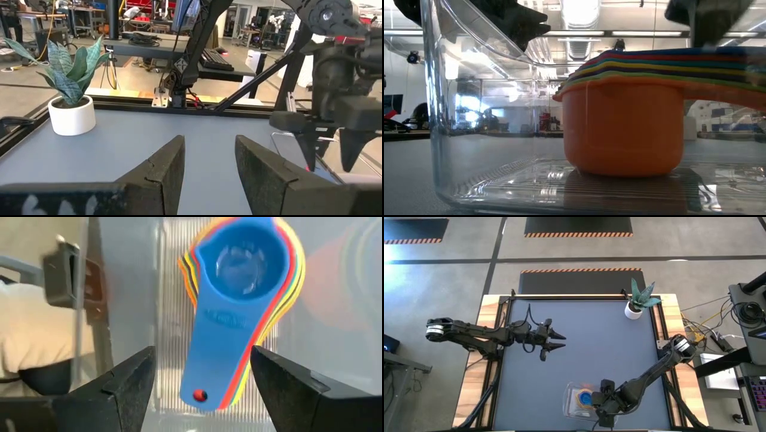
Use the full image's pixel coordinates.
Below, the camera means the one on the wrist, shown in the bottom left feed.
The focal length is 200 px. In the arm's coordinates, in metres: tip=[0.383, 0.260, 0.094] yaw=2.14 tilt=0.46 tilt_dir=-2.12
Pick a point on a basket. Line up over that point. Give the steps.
Basket: at (170, 288)
Where the gripper would land: (214, 354)
Gap right in the picture ≈ -0.049 m
Gap up in the picture ≈ 0.060 m
Picture right, in the arm's axes = (cos(yaw), sin(yaw)) = (cos(2.14), sin(2.14)) = (-0.539, 0.842)
Picture up, in the arm's axes = (-sin(yaw), cos(yaw)) = (-0.842, -0.539)
Move = gap right × picture right + gap up × picture up = -0.049 × (-0.539, 0.842) + 0.060 × (-0.842, -0.539) = (-0.024, -0.074) m
New position = tip + move = (0.383, 0.260) + (-0.024, -0.074) = (0.359, 0.186) m
Distance to move = √((-0.024)² + (-0.074)²) = 0.078 m
Lined up to begin with (within 0.02 m)? 0.078 ≥ 0.02, so no
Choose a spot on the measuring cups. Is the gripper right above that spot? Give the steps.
Measuring cups: at (244, 265)
Where the gripper would land: (214, 354)
Gap right in the picture ≈ 0.022 m
Gap up in the picture ≈ 0.063 m
Picture right, in the arm's axes = (cos(yaw), sin(yaw)) = (cos(2.14), sin(2.14)) = (-0.539, 0.842)
Picture up, in the arm's axes = (-sin(yaw), cos(yaw)) = (-0.842, -0.539)
Move = gap right × picture right + gap up × picture up = 0.022 × (-0.539, 0.842) + 0.063 × (-0.842, -0.539) = (-0.065, -0.015) m
New position = tip + move = (0.383, 0.260) + (-0.065, -0.015) = (0.318, 0.245) m
Distance to move = √((-0.065)² + (-0.015)²) = 0.067 m
Lined up (within 0.02 m)? 0.067 ≥ 0.02, so no
